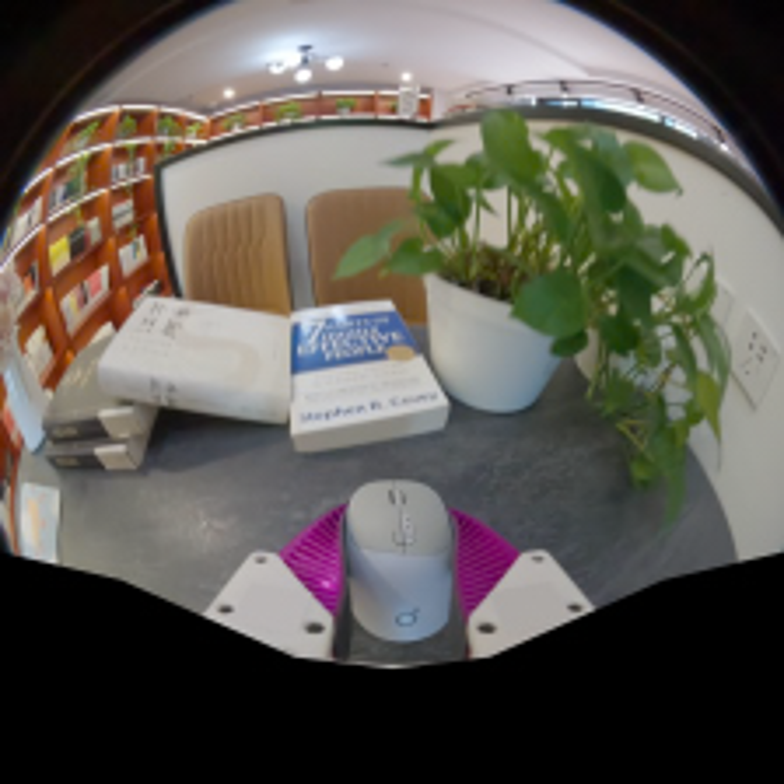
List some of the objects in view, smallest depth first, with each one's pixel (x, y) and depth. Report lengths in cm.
white book: [190, 355], 24.9 cm
white book: [358, 376], 29.8 cm
brown leather chair: [337, 218], 73.7 cm
brown leather chair: [236, 253], 91.3 cm

